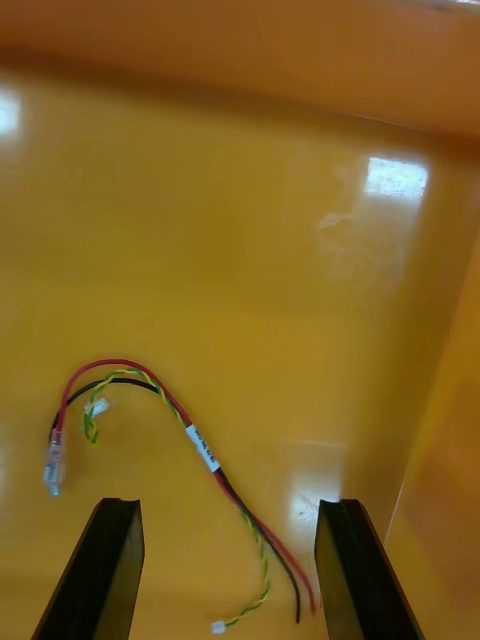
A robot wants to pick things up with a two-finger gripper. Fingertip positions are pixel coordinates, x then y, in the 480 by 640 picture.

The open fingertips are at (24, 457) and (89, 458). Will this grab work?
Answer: Yes

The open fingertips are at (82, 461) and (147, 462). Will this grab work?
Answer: No

